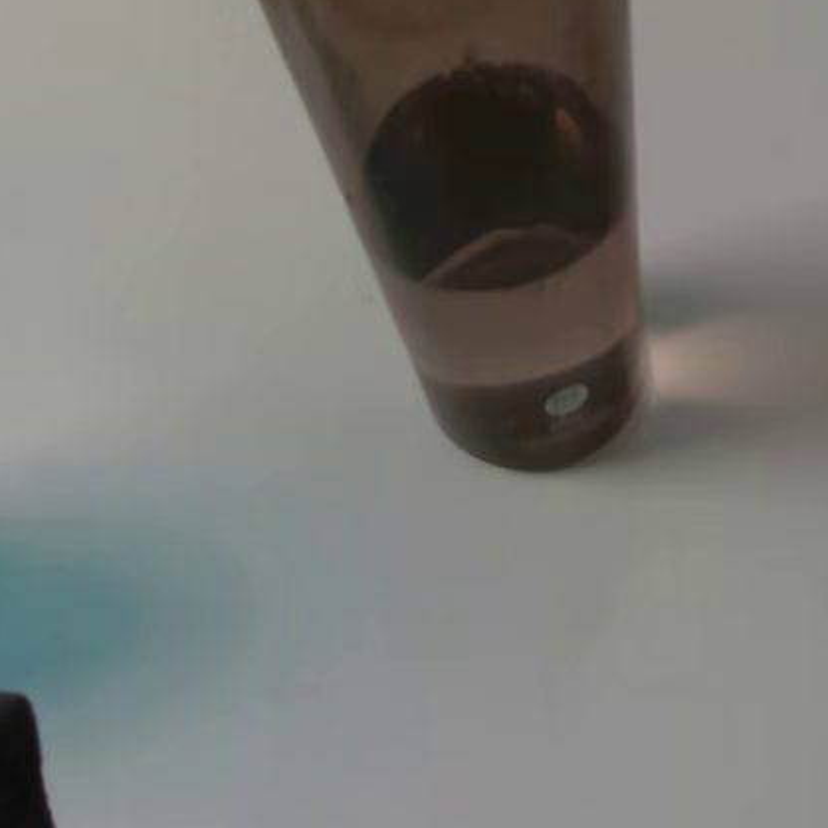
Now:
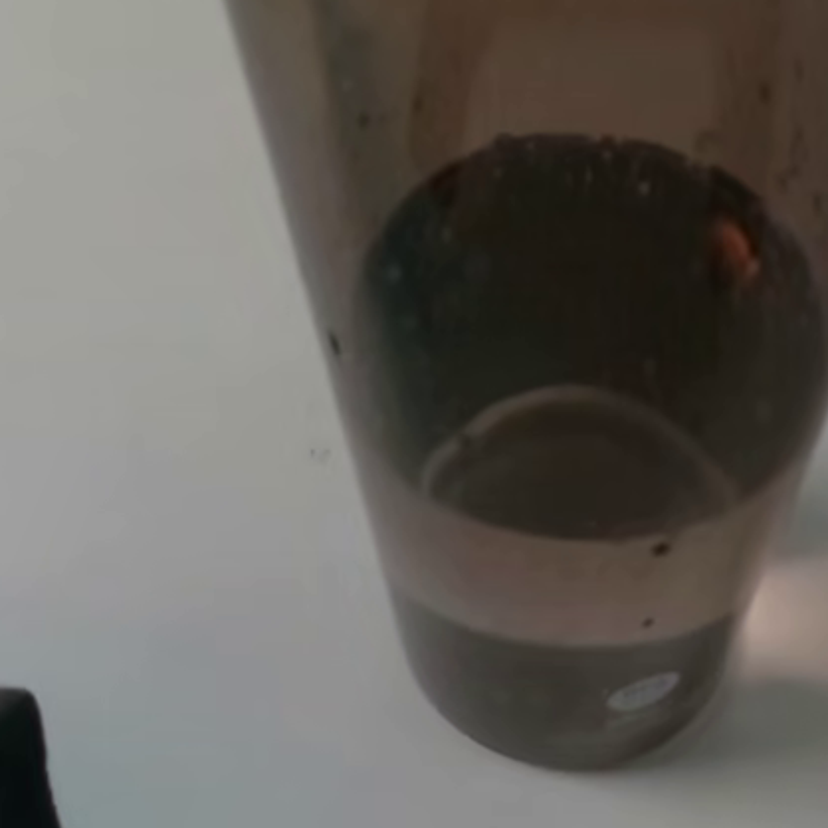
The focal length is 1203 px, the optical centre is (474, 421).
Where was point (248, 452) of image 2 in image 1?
[318, 302]
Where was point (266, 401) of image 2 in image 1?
[326, 267]
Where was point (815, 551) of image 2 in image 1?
[703, 321]
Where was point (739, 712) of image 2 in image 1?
[653, 426]
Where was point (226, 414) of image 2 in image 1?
[301, 280]
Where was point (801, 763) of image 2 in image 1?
[693, 451]
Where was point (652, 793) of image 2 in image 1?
[598, 480]
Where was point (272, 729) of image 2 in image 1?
[354, 470]
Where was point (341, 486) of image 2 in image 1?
[382, 317]
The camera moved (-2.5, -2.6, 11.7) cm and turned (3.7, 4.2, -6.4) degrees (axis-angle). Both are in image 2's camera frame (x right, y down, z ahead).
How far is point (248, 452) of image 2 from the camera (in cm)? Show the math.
In image 1: (318, 302)
Lens distortion: small
Without the rotation = (318, 302) rotated by (-3.7, -4.2, 6.4) degrees = (239, 357)
Shift in y = 357 − 452 = -95 px
Pixels from centre = 357 − 421 = -64 px
Depth = (focal length × move down − pixels from centre × move ahead) ÷ shift = (1203 × (-2.6) − (-64) × 11.7) ÷ (-95) = (-3127.8 − (-748.8)) ÷ (-95) = -2379 ÷ (-95) = 25.0 cm
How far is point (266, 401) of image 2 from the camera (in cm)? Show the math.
In image 1: (326, 267)
Lens distortion: small
Without the rotation = (326, 267) rotated by (-3.7, -4.2, 6.4) degrees = (251, 324)
Shift in y = 324 − 401 = -77 px
Pixels from centre = 324 − 421 = -97 px
Depth = (focal length × move down − pixels from centre × move ahead) ÷ shift = (1203 × (-2.6) − (-97) × 11.7) ÷ (-77) = (-3127.8 − (-1134.9)) ÷ (-77) = -1992.9 ÷ (-77) = 25.9 cm
